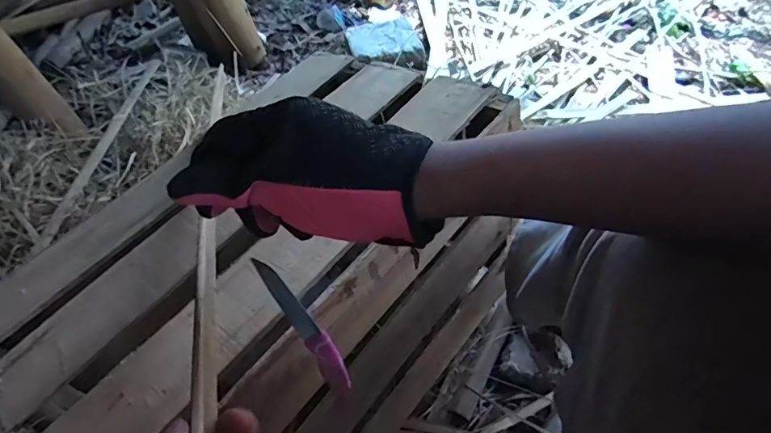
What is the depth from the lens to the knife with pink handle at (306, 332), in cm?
37.7
